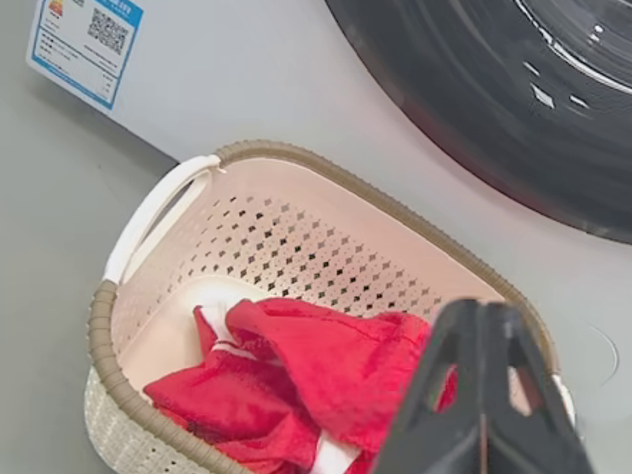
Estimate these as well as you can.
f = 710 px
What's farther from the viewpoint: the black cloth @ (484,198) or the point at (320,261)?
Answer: I can't answer that: there isn't a black cloth in the photo.
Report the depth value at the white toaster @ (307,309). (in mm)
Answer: I can't see the white toaster here.
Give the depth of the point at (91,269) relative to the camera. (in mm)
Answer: The camera is separated from the point at (91,269) by 527 millimeters.
